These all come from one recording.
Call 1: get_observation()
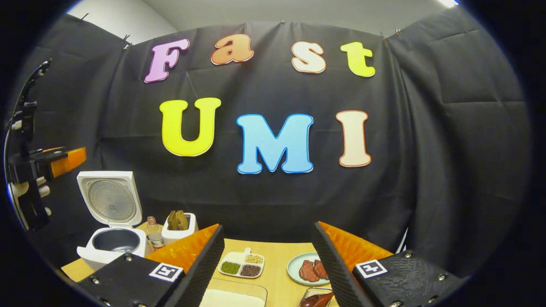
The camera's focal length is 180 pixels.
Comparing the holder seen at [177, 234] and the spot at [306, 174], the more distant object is the spot at [306, 174].
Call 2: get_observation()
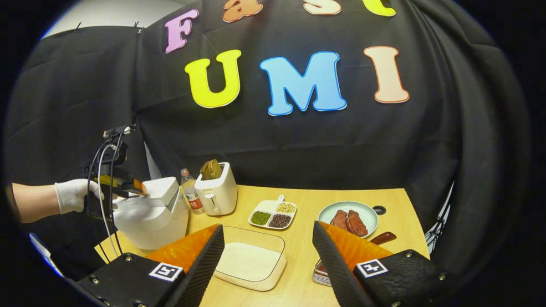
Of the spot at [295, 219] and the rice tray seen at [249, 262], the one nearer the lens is the rice tray seen at [249, 262].
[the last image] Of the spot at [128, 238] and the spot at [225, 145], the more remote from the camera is the spot at [225, 145].
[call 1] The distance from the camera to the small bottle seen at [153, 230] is 473 mm.
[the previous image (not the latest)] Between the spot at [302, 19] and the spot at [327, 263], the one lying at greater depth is the spot at [302, 19].
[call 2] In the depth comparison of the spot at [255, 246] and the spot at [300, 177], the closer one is the spot at [255, 246].
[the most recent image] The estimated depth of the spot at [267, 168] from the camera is 902 mm.
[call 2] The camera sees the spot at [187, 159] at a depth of 1005 mm.
